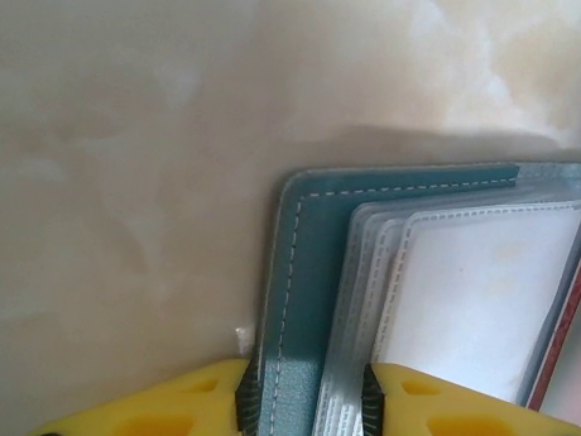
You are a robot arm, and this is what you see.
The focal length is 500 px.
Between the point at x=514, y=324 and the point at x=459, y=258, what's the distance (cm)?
Approx. 3.4 cm

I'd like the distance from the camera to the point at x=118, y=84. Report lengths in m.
Approx. 0.065 m

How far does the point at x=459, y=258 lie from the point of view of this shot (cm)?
Approx. 9.3 cm

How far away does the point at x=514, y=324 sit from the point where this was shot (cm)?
Approx. 11.4 cm

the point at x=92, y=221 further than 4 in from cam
No

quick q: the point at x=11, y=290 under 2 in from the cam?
No

